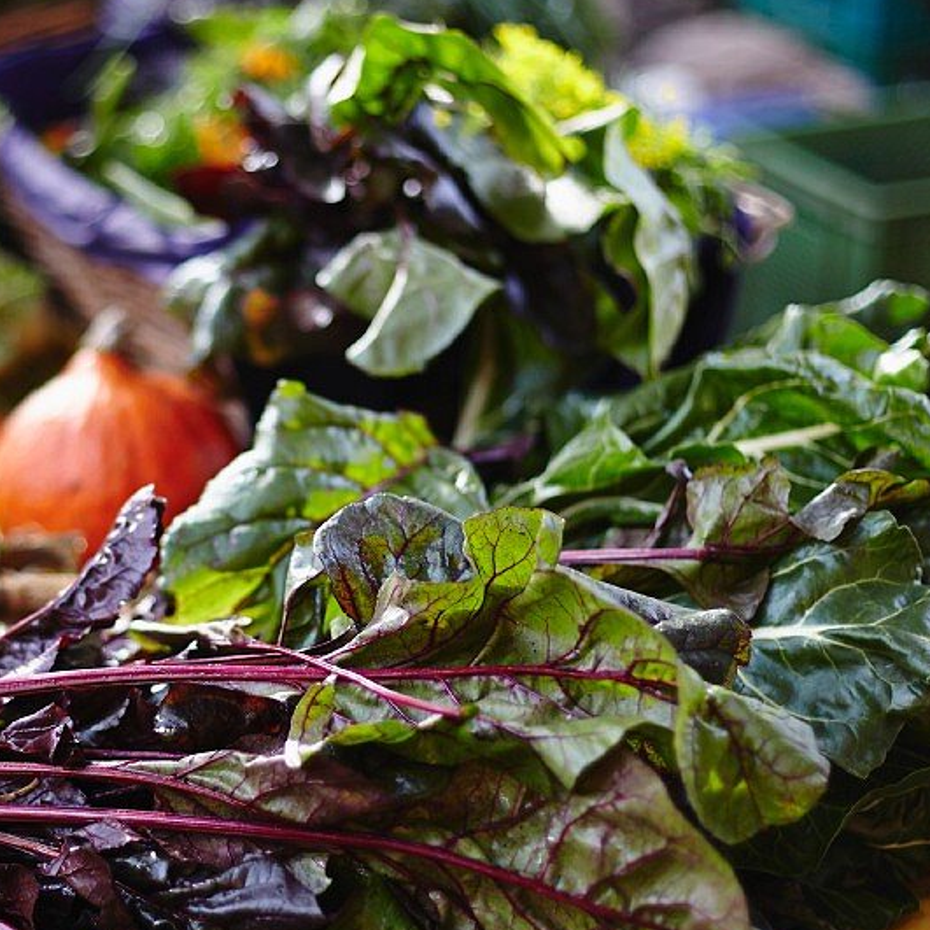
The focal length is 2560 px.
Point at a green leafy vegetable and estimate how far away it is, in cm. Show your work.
Pixel: (300, 501)
Edges: (165, 578), (428, 428)
Size in pixels = sqrt((428 - 165)^2 + (578 - 428)^2) = 303 px
True size ≈ 13.1 cm
Distance = focal length * true size / size in pixels = 2560 * 13.1 / 303 = 110.7 cm
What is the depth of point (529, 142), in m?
1.222
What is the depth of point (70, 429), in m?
1.347
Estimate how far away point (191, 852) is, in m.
0.968
